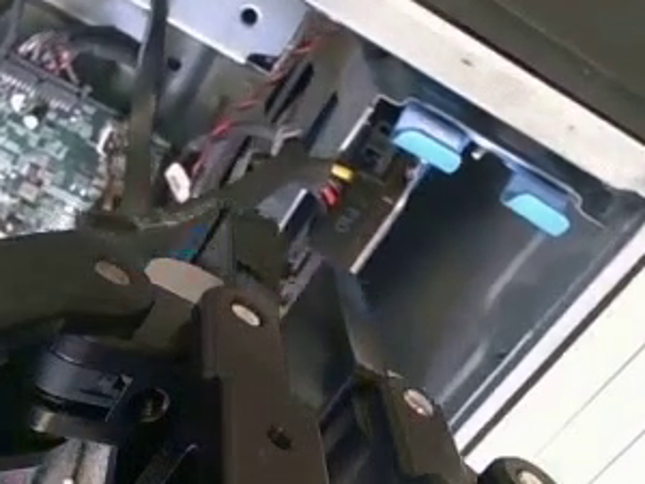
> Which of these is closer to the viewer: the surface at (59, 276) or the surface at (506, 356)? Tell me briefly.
The surface at (59, 276) is closer.
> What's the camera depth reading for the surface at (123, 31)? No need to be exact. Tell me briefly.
The depth is 318 millimetres.
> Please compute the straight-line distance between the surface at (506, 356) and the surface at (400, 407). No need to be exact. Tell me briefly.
About 117 millimetres, straight-line.
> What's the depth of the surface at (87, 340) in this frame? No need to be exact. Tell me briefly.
About 99 millimetres.
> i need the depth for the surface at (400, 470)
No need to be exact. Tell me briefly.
The camera is 104 millimetres from the surface at (400, 470).
